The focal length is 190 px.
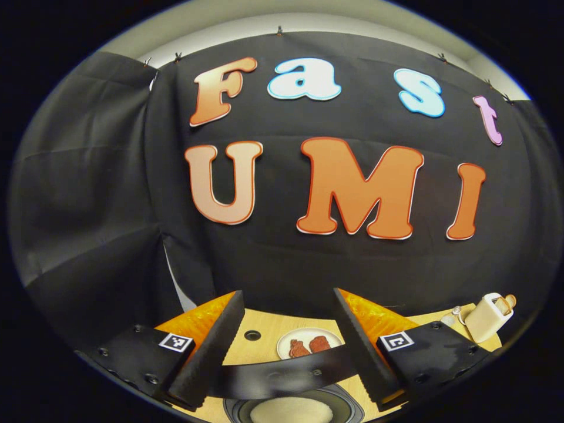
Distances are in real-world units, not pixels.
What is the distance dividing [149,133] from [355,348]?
996 mm

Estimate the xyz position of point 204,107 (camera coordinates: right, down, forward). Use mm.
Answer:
(-301, -458, 582)

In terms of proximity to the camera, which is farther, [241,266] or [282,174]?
[241,266]

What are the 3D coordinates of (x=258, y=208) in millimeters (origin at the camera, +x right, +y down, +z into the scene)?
(-80, -12, 626)

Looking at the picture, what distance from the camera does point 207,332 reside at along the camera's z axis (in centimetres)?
8.1

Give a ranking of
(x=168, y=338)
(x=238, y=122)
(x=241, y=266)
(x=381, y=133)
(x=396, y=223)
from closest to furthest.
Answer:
(x=168, y=338), (x=381, y=133), (x=396, y=223), (x=238, y=122), (x=241, y=266)

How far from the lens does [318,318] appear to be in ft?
2.21

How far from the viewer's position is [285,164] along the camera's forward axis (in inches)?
22.17

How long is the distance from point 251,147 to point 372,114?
40.8cm

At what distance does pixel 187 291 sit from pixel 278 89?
1158 millimetres

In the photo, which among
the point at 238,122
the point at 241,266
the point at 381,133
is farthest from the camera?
the point at 241,266

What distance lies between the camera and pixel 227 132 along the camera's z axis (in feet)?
1.92

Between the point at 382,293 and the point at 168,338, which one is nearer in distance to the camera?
the point at 168,338

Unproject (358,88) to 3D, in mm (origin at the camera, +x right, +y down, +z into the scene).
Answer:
(244, -455, 448)

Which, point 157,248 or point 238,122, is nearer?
point 238,122

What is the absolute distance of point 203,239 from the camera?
30.21 inches

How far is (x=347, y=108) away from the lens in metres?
0.47

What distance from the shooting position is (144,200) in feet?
2.20

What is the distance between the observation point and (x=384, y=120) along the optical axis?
17.89 inches

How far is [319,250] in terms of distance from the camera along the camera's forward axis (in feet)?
1.97

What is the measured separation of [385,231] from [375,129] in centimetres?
36.2

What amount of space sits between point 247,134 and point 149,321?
3.378 ft

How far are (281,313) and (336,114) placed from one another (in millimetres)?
897
